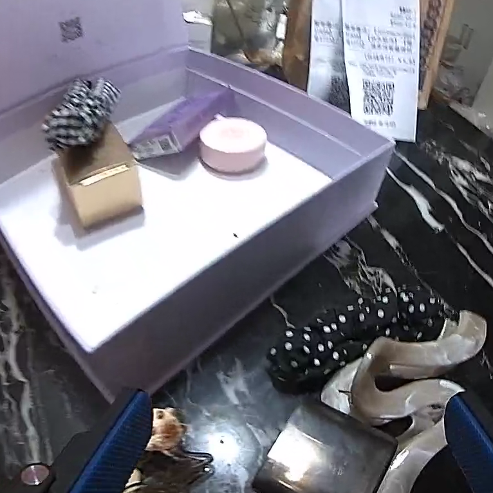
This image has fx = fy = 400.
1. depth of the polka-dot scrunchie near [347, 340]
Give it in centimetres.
18.9 centimetres.
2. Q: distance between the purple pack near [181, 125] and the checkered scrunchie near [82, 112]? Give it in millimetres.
77 millimetres.
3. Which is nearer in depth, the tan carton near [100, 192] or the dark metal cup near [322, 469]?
The dark metal cup.
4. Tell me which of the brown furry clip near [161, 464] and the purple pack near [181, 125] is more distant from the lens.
The purple pack.
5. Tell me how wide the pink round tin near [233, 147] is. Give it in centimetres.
4.7 centimetres.
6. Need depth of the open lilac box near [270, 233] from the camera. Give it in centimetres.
18.0 centimetres.
